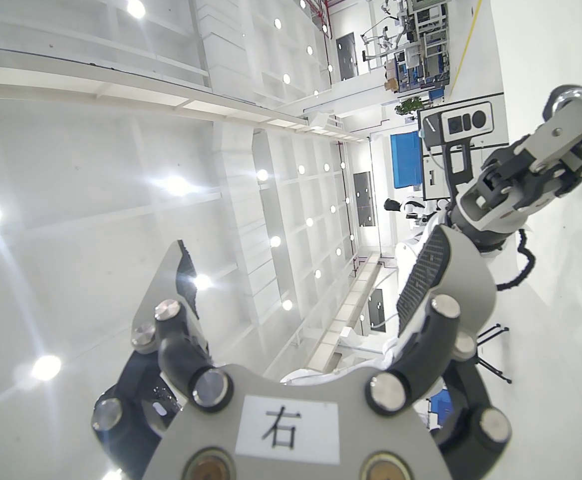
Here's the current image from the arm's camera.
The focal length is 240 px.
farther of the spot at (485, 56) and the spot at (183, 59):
the spot at (183, 59)
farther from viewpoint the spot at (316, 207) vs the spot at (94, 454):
the spot at (316, 207)
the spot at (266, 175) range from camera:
4.59 m
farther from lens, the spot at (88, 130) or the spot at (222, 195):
the spot at (222, 195)
